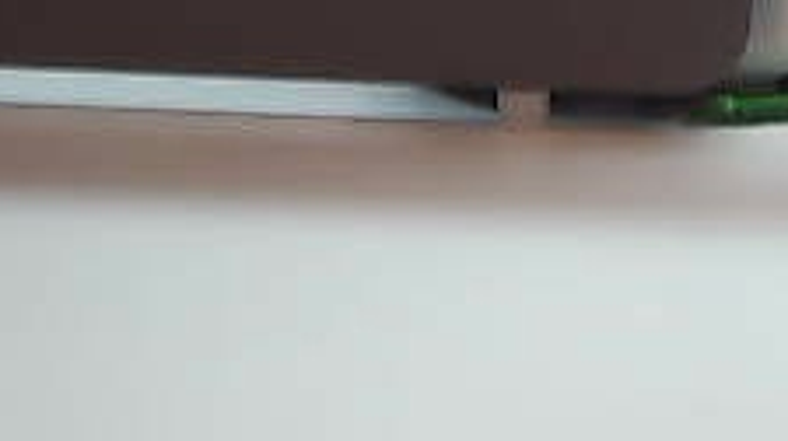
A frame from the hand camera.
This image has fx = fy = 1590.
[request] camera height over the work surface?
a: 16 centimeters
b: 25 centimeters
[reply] b
